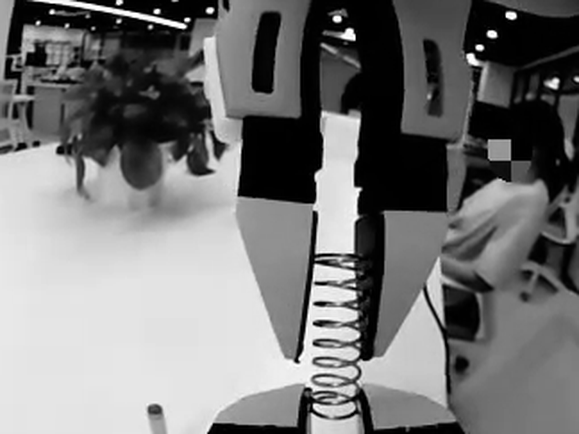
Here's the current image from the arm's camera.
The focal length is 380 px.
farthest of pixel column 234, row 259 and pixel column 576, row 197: pixel column 576, row 197
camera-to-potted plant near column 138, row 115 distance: 0.551 m
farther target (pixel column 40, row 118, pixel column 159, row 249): pixel column 40, row 118
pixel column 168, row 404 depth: 0.291 m
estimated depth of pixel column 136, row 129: 0.579 m
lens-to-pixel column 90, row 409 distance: 0.262 m
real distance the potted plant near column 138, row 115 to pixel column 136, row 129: 0.035 m
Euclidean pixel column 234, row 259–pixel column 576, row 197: 2.269 m
